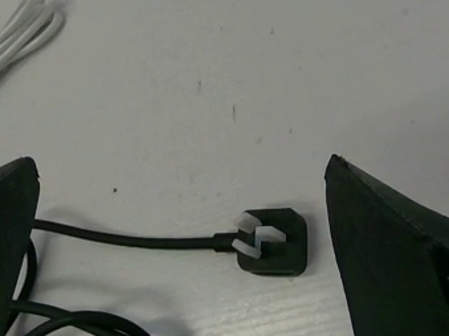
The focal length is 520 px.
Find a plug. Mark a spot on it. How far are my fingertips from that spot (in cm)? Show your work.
Where the fingertips would meet: at (178, 171), depth: about 14.9 cm
Plug: at (270, 242), depth: about 27.4 cm
Forward = object depth - fingertip depth = 27.4 - 14.9 = 12.5 cm
Right of the fingertips: about 4.4 cm
Down from the fingertips: about 5.4 cm
Distance = sqrt(forward^2 + right^2 + down^2) = sqrt(12.5^2 + 4.4^2 + 5.4^2) = 14.3 cm
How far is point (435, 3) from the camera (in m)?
0.30
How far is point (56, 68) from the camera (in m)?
0.45
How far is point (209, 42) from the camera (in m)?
0.38
